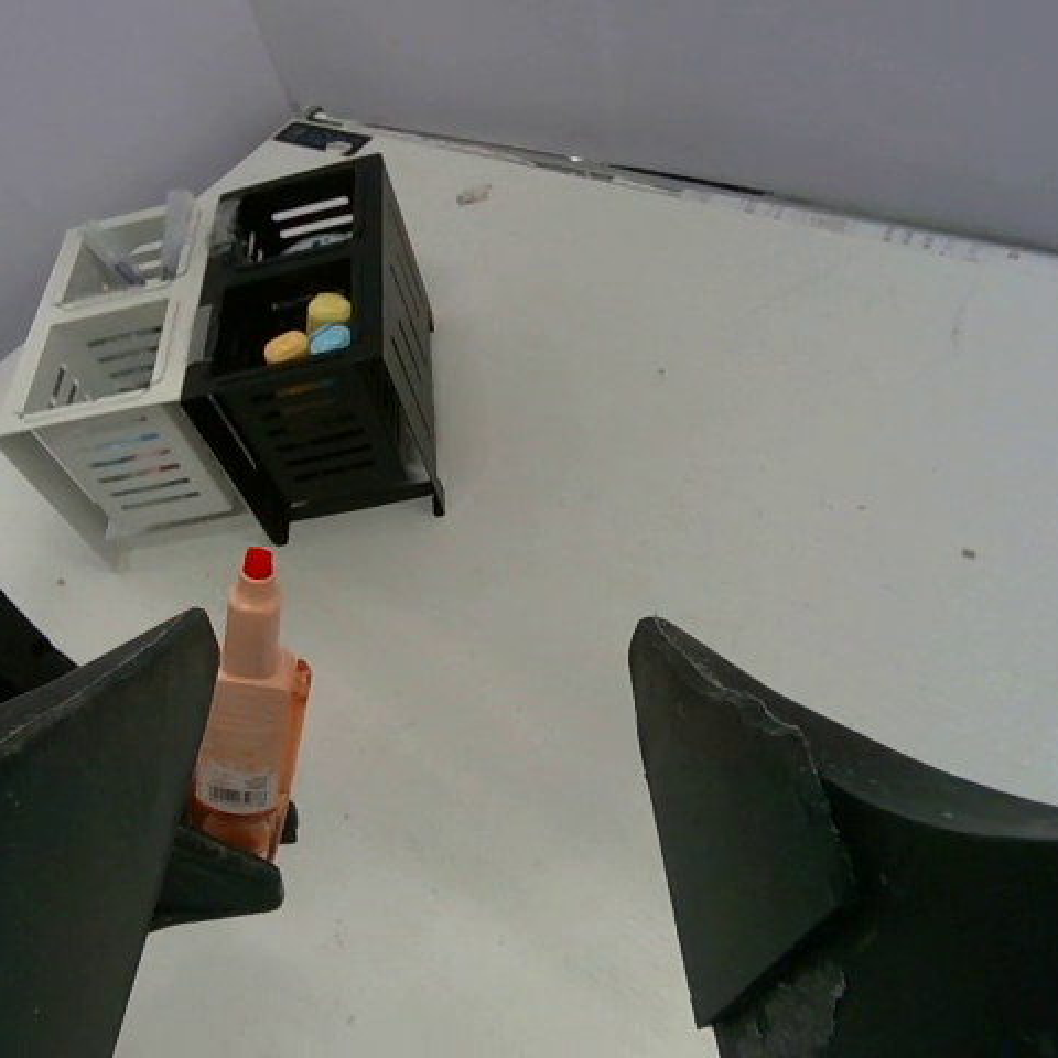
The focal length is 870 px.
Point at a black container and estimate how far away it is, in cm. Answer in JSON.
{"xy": [320, 435], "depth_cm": 47.4}
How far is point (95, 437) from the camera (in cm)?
46.4
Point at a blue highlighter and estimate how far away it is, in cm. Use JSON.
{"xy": [331, 336], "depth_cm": 43.4}
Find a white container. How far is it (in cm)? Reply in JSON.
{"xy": [95, 428], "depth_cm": 45.8}
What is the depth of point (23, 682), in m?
0.20
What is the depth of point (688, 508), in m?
0.48
